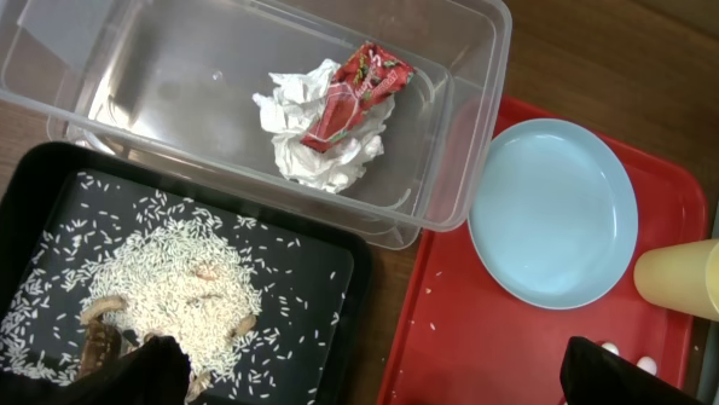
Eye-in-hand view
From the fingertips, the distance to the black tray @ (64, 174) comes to 33.5cm.
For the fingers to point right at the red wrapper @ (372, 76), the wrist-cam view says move up.
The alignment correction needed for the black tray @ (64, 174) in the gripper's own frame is 24.9cm to the left and 3.3cm down.
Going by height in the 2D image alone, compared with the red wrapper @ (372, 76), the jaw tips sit lower.
